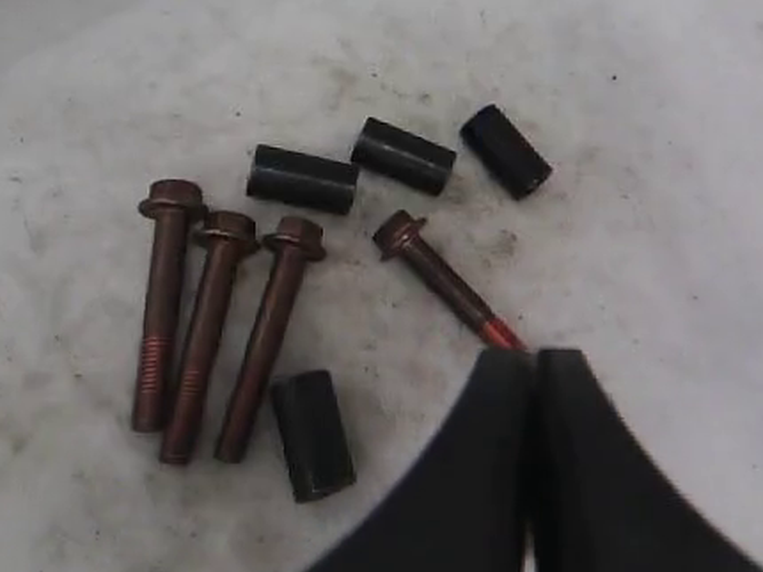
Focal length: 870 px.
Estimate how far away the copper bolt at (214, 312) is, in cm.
25.1
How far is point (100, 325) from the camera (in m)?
0.260
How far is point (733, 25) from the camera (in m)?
0.401
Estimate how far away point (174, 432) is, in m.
0.247
